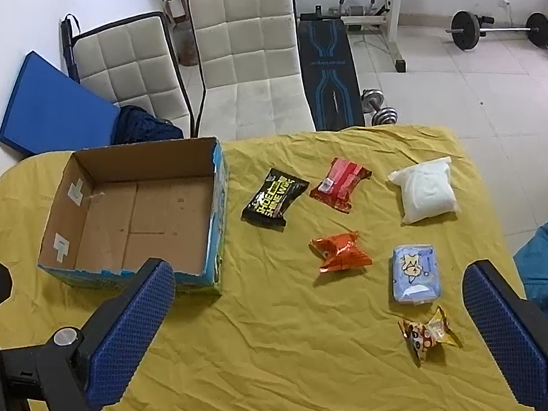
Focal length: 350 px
If a robot asked for the item further right, in the camera's view, chose wrongly, which did it take, the white pouch or the red packet @ (340,182)?

the red packet

Which half of the photo, right or left, would you crop off to keep the white pouch?

left

